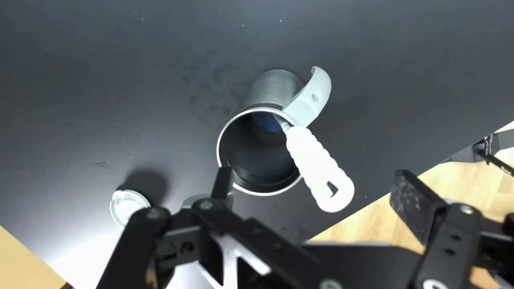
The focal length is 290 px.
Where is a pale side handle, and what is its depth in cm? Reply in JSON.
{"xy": [308, 102], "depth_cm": 25.6}
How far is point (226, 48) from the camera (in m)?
0.46
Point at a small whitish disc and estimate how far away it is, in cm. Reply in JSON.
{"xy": [127, 206], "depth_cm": 57.2}
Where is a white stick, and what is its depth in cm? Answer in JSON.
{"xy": [321, 170], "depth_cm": 17.1}
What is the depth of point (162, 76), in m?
0.49
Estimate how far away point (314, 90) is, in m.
0.26
